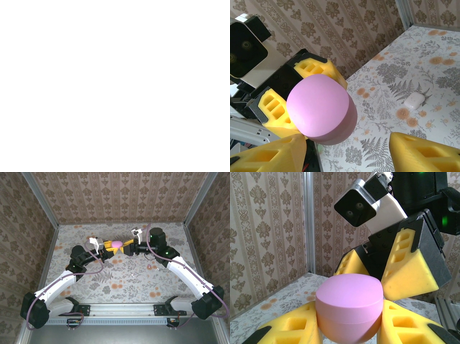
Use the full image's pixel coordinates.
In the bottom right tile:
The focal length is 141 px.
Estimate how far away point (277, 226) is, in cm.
65.4
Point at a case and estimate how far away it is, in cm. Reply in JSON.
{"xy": [349, 308], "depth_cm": 6.4}
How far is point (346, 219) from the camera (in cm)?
17.7
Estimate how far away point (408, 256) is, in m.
0.100
